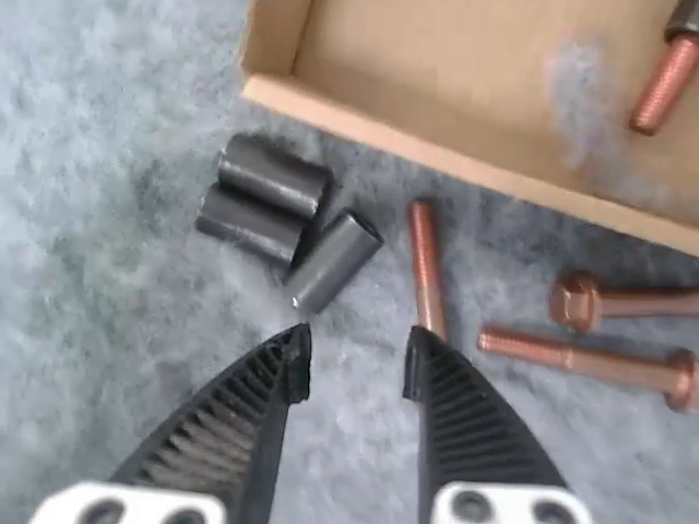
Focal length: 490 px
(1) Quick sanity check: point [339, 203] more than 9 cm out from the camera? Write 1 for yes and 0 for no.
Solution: 1
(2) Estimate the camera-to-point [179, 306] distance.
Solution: 19.2 cm
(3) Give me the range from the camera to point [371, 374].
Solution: 18.8 cm
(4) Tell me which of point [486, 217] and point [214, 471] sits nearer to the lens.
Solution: point [214, 471]
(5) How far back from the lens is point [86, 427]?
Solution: 20.3 cm
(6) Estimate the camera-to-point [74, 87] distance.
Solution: 18.2 cm
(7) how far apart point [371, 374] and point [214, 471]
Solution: 11.0 cm
